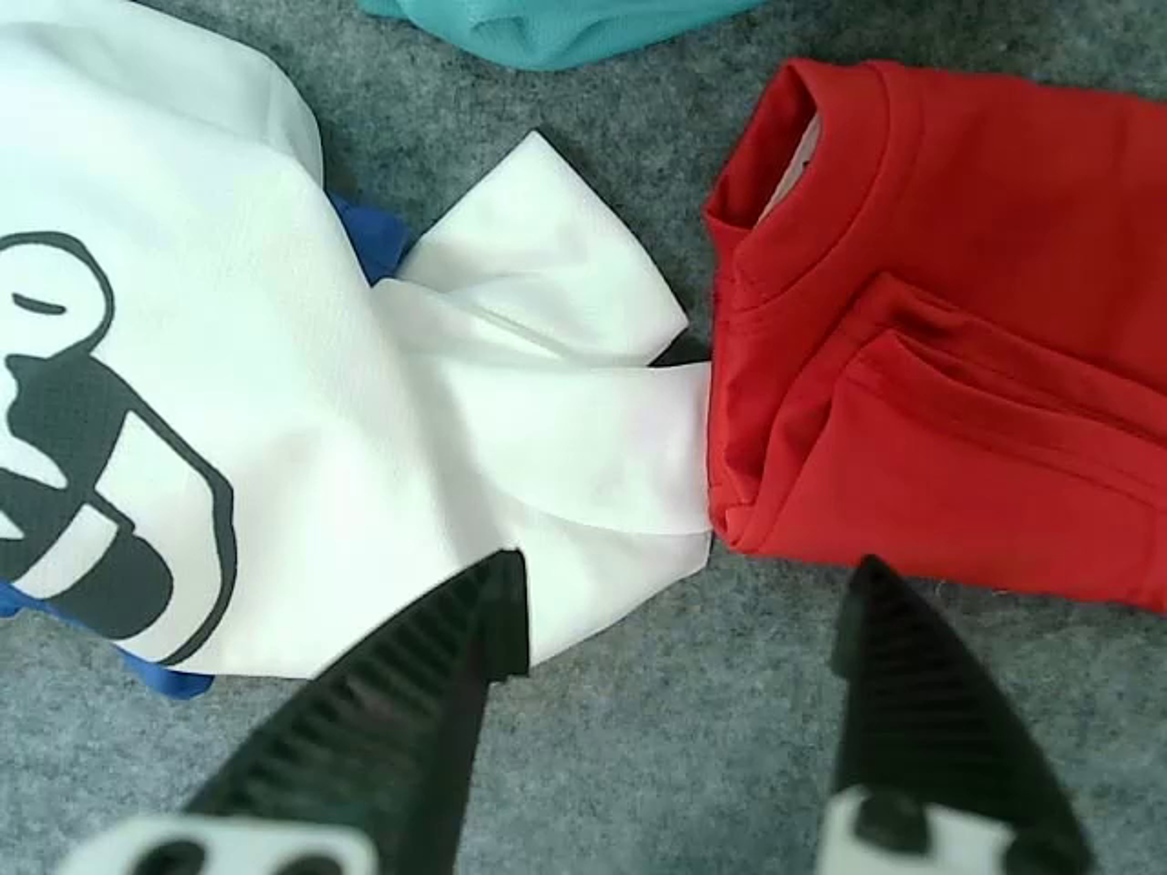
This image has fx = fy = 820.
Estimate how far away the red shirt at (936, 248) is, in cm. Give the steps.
Real size ≈ 12.4 cm
Endpoints: (936, 72), (936, 575)
Apparent size = 575 − 72 = 503 px
Distance from the camera = focal length × real size / apparent size = 820 × 12.4 / 503 = 20.2 cm
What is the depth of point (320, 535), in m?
0.19
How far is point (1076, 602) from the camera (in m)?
0.25
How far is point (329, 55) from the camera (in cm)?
21.6
